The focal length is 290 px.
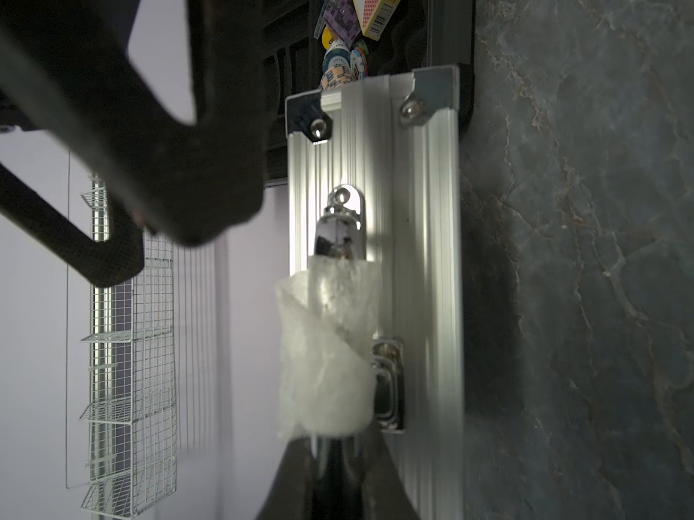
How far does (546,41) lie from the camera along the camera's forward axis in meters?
0.200

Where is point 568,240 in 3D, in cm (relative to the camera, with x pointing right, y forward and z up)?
(13.8, 19.2, 1.1)

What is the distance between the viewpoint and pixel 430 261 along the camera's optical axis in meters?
0.110

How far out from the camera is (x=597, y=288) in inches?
7.08

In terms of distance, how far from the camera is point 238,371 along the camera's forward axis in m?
0.619

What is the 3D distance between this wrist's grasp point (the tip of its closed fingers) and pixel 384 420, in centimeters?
2.5

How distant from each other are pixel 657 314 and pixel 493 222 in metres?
0.105

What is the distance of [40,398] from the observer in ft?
1.561

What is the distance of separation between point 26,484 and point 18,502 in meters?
0.027

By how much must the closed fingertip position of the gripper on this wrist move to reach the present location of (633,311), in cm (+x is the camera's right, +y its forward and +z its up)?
(15.9, 7.1, 2.3)

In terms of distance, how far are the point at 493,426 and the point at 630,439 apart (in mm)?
89

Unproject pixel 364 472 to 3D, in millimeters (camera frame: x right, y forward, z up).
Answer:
(4, 66, -44)

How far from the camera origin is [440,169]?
0.110 m

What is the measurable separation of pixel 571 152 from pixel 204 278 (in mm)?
617

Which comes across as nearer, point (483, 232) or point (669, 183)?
point (669, 183)

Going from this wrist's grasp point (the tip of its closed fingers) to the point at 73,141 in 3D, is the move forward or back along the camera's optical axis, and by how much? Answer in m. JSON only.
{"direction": "back", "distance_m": 0.052}

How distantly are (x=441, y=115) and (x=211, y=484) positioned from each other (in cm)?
73.8

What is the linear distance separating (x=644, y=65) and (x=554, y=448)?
0.710ft

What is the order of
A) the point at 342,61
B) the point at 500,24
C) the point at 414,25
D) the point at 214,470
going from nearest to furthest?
the point at 500,24 → the point at 414,25 → the point at 342,61 → the point at 214,470

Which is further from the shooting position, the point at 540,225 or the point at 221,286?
the point at 221,286

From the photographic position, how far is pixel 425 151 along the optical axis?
11.1cm

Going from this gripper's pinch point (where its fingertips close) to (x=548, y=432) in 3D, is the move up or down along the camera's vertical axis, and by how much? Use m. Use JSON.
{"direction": "down", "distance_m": 0.059}

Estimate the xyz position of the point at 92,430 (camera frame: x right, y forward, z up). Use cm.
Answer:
(-44.2, 48.2, -27.6)

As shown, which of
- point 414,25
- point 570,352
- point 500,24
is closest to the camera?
point 570,352

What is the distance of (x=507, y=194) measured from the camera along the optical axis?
0.226m

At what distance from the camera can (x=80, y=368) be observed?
486mm

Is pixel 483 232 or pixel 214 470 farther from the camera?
pixel 214 470
